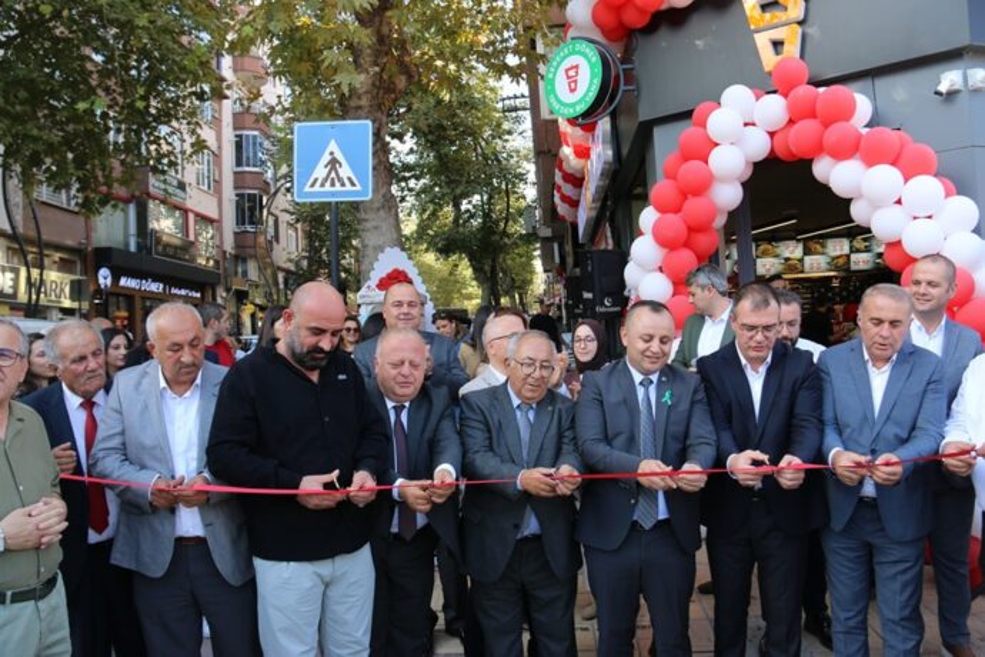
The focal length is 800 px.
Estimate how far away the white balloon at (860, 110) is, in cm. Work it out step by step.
Endpoints: (864, 94), (859, 128)
Physical size: about 30.6 cm
Apparent size = sqrt((864 - 859)^2 + (128 - 94)^2) = 34 px
Depth = focal length * physical size / apparent size = 800 * 30.6 / 34 = 720.0 cm
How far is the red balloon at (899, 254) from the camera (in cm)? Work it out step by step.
Endpoints: (885, 244), (907, 267)
Physical size: about 26.1 cm
Apparent size = sqrt((907 - 885)^2 + (267 - 244)^2) = 32 px
Depth = focal length * physical size / apparent size = 800 * 26.1 / 32 = 652.5 cm
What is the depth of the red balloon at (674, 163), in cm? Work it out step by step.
Endpoints: (676, 150), (663, 178)
Physical size: about 29.2 cm
Apparent size = sqrt((676 - 663)^2 + (178 - 150)^2) = 31 px
Depth = focal length * physical size / apparent size = 800 * 29.2 / 31 = 753.5 cm
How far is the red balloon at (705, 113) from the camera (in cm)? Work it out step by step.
Endpoints: (711, 101), (693, 125)
Physical size: about 28.5 cm
Apparent size = sqrt((711 - 693)^2 + (125 - 101)^2) = 30 px
Depth = focal length * physical size / apparent size = 800 * 28.5 / 30 = 760.0 cm
